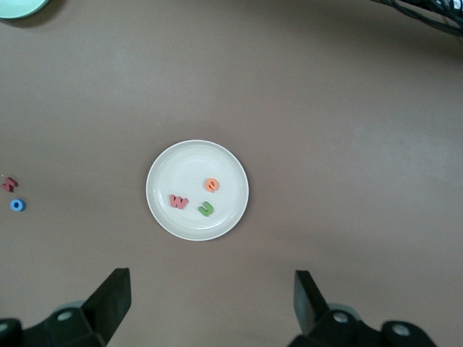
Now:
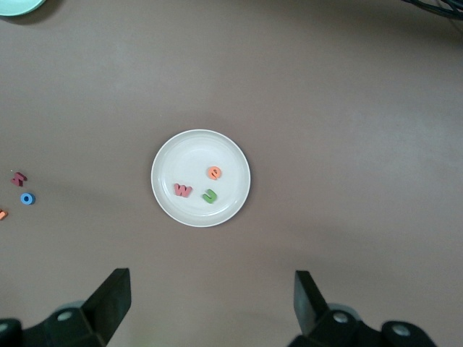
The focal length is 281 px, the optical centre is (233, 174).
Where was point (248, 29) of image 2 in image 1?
[251, 39]
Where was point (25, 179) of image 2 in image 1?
[16, 185]
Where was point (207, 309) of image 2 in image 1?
[199, 326]
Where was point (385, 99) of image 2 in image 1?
[389, 115]
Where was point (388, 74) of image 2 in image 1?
[393, 90]
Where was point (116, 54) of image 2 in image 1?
[115, 60]
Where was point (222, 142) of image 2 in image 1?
[221, 154]
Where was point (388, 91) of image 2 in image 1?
[392, 107]
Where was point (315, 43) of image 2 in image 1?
[319, 55]
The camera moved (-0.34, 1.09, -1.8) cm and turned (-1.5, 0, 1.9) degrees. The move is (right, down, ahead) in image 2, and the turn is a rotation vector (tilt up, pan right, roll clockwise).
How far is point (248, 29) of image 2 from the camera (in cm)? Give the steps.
In image 1: (251, 39)
Lens distortion: small
With the camera's turn undone = (251, 39) rotated by (1.5, 0, -1.9) degrees = (247, 29)
Parallax in x = 247 - 248 = -1 px, too small to triangulate
Depth: about 54.2 cm
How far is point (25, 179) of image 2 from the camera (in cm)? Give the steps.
In image 1: (16, 185)
Lens distortion: small
With the camera's turn undone = (16, 185) rotated by (1.5, 0, -1.9) degrees = (17, 185)
Parallax in x = 17 - 25 = -8 px, too small to triangulate
Depth: about 59.2 cm
